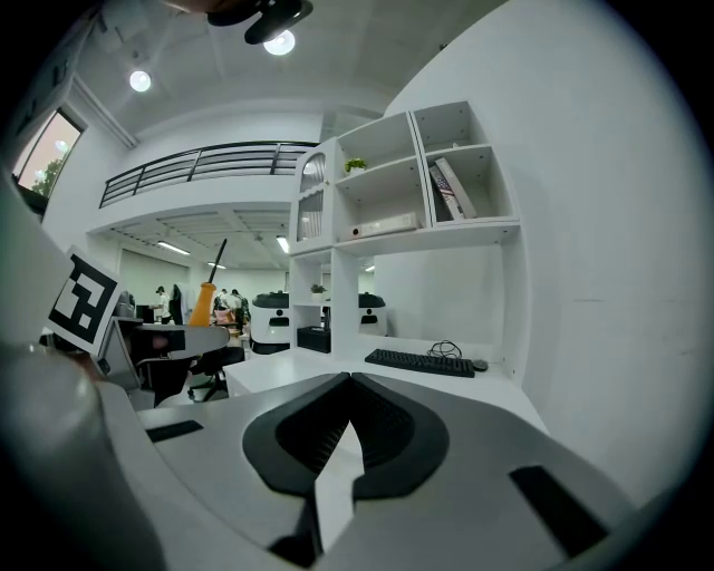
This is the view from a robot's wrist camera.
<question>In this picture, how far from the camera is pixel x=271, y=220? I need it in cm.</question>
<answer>257.4</answer>
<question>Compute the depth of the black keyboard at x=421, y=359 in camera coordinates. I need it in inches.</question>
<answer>24.8</answer>
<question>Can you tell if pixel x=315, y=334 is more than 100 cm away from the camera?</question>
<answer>nope</answer>
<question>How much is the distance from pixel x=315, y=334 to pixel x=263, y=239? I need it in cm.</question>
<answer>309.7</answer>
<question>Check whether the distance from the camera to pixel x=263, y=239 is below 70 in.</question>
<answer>nope</answer>
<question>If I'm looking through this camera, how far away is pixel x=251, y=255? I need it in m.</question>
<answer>3.703</answer>
